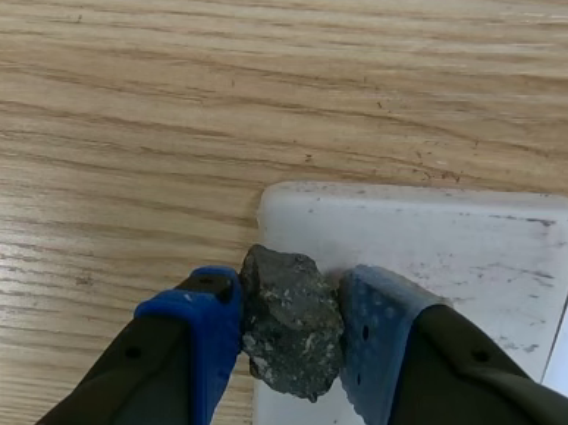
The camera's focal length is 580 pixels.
> Let's figure out how wide the rough grey mineral chunk @ <291, 321> is.
2.3 cm
